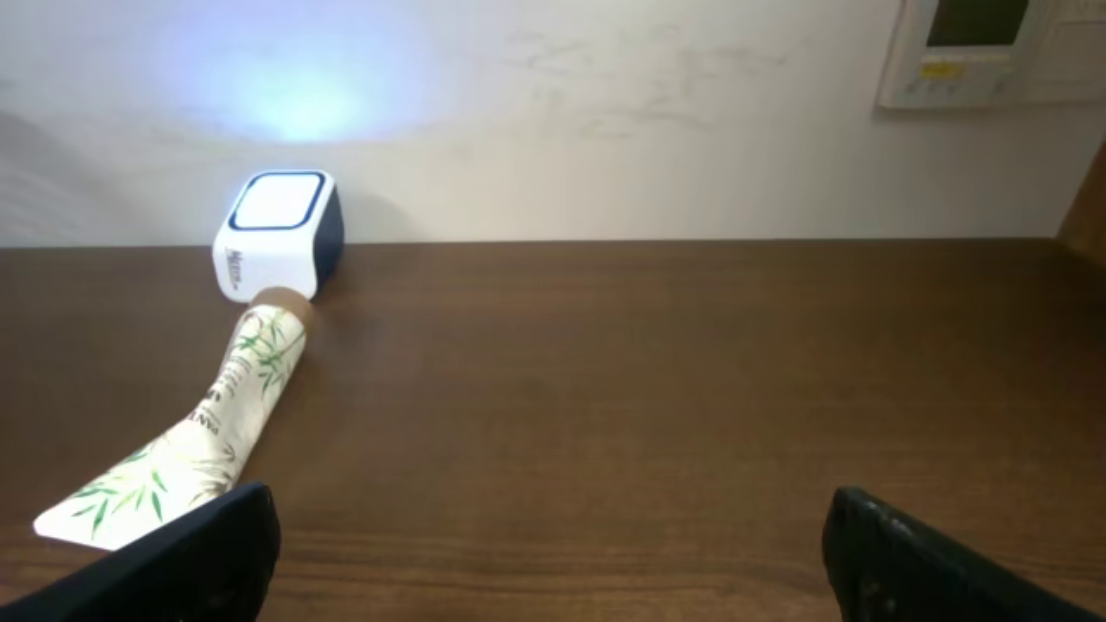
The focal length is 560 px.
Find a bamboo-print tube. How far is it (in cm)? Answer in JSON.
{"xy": [182, 469], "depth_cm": 28.5}
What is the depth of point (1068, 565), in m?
0.273
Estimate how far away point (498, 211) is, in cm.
61.9
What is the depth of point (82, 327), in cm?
47.9
